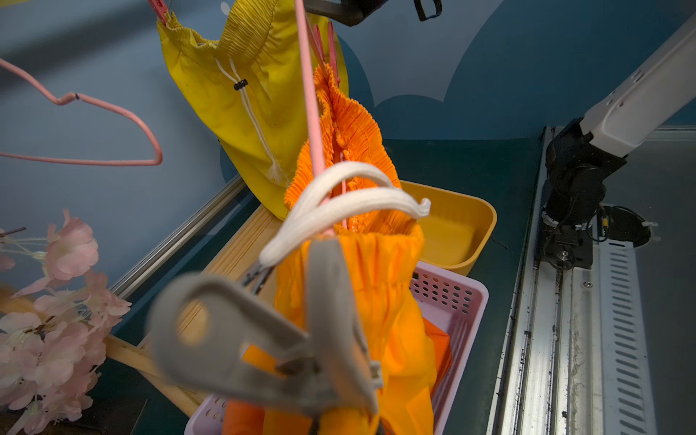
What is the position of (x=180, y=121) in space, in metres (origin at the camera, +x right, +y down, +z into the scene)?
(-0.381, -0.252, 0.570)

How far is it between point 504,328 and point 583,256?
0.540 ft

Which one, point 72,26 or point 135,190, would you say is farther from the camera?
point 135,190

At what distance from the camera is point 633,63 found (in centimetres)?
47.1

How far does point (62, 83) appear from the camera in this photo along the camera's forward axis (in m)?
0.412

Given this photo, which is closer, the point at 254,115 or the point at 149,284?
the point at 254,115

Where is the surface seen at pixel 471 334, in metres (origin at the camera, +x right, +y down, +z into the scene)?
(0.148, 0.106, 0.282)

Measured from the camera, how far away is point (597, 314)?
13.14 inches

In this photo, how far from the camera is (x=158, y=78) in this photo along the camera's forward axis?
51.8 centimetres

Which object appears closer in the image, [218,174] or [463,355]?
[463,355]

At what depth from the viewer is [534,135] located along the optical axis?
0.624 m

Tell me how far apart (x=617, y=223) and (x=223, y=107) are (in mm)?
713

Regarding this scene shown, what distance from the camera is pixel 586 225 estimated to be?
1.280ft

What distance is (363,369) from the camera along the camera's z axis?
0.071 metres

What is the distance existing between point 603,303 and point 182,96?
0.862 meters

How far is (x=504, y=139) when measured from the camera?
630mm

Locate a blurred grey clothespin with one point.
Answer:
(263,339)

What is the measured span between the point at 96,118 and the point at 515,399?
797 mm
